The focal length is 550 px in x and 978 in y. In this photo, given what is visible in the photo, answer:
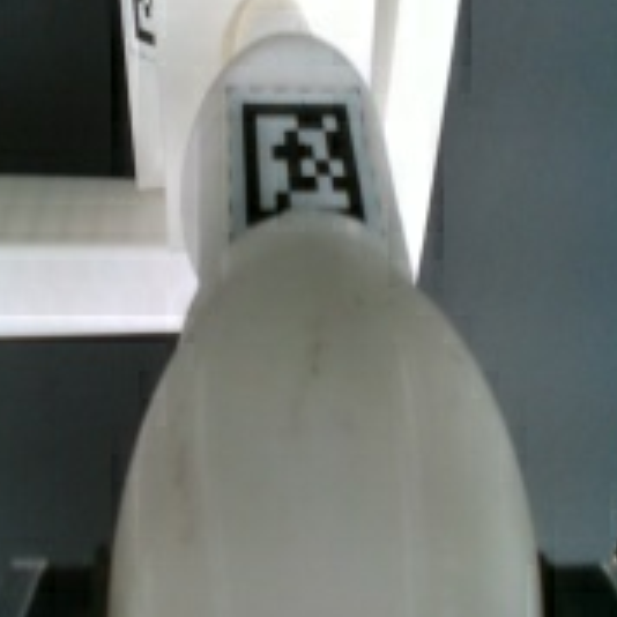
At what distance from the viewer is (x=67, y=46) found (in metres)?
0.189

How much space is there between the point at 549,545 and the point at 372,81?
0.703 feet

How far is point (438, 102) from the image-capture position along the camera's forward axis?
0.615 feet

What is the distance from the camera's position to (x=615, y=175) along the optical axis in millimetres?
251

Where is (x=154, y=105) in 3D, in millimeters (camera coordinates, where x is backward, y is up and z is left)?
(-192, 41, 55)

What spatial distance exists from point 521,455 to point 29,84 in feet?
0.827

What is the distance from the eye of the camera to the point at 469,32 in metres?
0.216

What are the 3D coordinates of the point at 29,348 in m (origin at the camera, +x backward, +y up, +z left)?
(-0.223, -0.009, 0.116)

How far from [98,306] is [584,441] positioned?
25.1 cm

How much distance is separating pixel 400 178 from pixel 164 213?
0.280 ft

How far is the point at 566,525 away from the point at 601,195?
0.119m

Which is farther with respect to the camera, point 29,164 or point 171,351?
point 171,351

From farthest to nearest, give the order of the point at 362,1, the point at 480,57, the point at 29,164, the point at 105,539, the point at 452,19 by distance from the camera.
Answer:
the point at 105,539 → the point at 480,57 → the point at 29,164 → the point at 452,19 → the point at 362,1

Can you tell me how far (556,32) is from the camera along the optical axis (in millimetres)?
224

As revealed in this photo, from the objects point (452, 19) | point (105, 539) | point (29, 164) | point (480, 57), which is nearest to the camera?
point (452, 19)

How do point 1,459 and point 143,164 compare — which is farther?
point 1,459

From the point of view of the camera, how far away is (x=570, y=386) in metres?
0.287

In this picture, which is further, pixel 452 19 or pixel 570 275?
pixel 570 275

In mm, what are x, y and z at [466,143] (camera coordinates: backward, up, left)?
(-231, 38, -65)

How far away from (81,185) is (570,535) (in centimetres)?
28.3

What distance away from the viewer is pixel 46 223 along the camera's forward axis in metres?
0.188

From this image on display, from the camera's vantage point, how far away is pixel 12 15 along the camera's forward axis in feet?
0.601

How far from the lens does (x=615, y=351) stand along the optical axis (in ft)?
0.935
